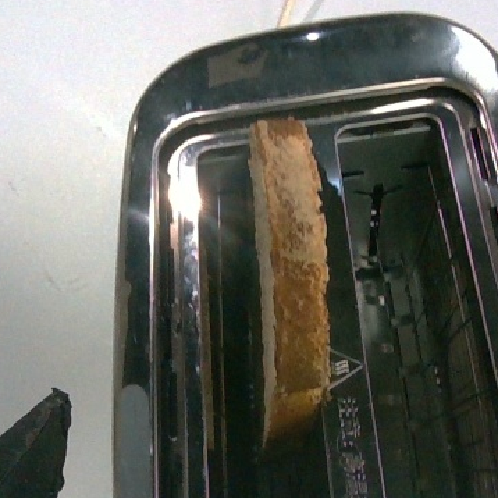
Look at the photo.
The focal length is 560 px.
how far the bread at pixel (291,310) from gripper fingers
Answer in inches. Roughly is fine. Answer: roughly 2 in
